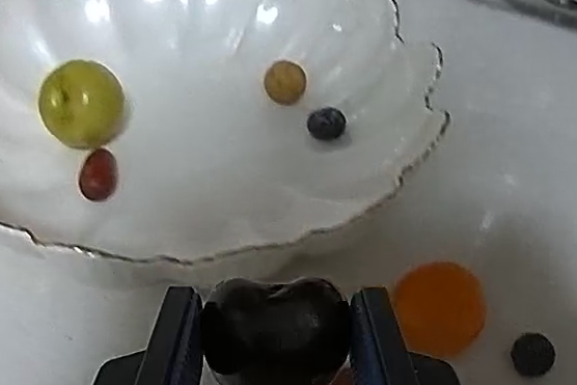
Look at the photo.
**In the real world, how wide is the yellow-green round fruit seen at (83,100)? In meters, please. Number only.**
0.047

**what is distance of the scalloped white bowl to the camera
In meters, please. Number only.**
0.343

